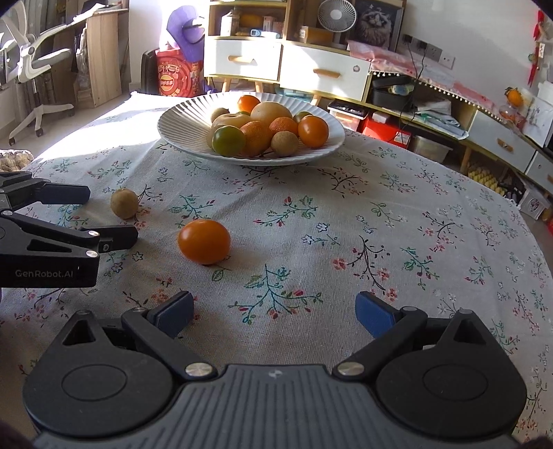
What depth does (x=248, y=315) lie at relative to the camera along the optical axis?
0.473ft

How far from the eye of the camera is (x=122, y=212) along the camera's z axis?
0.588 ft

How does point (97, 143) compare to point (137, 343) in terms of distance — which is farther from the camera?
point (97, 143)

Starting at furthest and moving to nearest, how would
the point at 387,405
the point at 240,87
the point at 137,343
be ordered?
1. the point at 240,87
2. the point at 137,343
3. the point at 387,405

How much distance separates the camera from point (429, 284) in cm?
17.4

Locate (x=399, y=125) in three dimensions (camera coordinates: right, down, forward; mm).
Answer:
(574, -501, 1000)

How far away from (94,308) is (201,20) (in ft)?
4.433

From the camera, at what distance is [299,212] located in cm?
20.9

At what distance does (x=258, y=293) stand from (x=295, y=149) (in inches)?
5.51

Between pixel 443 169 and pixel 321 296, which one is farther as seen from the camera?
pixel 443 169

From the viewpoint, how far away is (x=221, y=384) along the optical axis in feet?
0.165

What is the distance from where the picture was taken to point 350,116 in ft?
3.446

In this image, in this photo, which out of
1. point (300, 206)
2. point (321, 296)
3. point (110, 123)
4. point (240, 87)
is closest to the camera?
point (321, 296)

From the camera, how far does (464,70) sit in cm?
86.3

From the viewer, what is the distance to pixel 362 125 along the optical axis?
42.43 inches

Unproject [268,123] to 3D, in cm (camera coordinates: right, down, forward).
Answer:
(-0.7, -12.1, 26.2)

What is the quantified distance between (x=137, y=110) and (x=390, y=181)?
40.3 cm

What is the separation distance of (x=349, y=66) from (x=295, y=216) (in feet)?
3.312

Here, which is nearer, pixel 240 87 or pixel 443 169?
pixel 443 169

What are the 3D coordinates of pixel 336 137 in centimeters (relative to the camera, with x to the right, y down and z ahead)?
(6.7, -10.4, 25.6)

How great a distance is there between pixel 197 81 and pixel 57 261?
144.5cm

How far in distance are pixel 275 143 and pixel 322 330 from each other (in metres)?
0.164

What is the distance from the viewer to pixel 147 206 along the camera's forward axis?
0.202 metres
